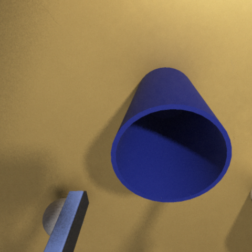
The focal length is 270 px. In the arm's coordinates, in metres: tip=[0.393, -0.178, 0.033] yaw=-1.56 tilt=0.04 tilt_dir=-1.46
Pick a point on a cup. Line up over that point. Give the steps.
Cup: at (170, 140)
Spot straight below the gripper: (163, 102)
Gap right in the picture ≈ 0.005 m
Gap up in the picture ≈ -0.021 m
Picture right, in the arm's axes = (cos(yaw), sin(yaw)) = (cos(-1.56), sin(-1.56)) = (0.011, -1.000)
Picture up, in the arm's axes = (-sin(yaw), cos(yaw)) = (1.000, 0.011)
Move = gap right × picture right + gap up × picture up = 0.005 × (0.011, -1.000) + (-0.021) × (1.000, 0.011) = (-0.021, -0.005) m
Goal = tip + move = (0.393, -0.178) + (-0.021, -0.005) = (0.372, -0.183) m
Length of the move = √((-0.021)² + (-0.005)²) = 0.022 m
Already lined up (within 0.02 m)? 0.022 ≥ 0.02, so no
